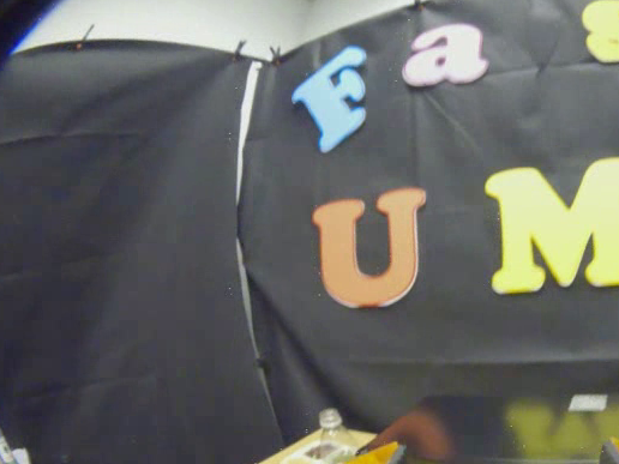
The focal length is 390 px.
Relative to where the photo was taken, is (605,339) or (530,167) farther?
(530,167)

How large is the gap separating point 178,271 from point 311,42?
888mm

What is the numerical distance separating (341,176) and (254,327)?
0.519m

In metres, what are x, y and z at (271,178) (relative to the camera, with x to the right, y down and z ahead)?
(-0.119, -0.174, 1.117)

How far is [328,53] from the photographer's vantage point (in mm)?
1125

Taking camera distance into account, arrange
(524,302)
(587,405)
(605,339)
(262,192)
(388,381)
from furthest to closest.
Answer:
(262,192)
(388,381)
(524,302)
(605,339)
(587,405)

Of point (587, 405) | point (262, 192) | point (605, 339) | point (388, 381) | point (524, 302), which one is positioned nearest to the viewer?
point (587, 405)

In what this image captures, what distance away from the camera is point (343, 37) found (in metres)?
1.126

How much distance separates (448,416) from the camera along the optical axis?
456mm

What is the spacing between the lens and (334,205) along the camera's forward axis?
3.219 feet

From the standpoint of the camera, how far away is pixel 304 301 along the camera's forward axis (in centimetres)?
98.6

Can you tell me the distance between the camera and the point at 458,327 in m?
0.744

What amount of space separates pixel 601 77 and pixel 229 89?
1143 millimetres

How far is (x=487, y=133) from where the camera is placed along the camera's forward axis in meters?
0.789

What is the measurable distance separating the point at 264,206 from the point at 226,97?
0.523m

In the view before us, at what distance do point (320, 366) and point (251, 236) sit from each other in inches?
17.85

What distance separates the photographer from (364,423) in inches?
33.50

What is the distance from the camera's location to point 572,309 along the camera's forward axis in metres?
0.590

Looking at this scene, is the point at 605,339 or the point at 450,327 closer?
the point at 605,339

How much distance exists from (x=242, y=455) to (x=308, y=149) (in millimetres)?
988

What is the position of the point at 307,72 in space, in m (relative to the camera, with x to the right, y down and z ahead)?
(-0.062, -0.566, 1.148)

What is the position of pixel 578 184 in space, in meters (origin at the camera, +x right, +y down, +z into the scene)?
(0.516, -0.132, 0.631)
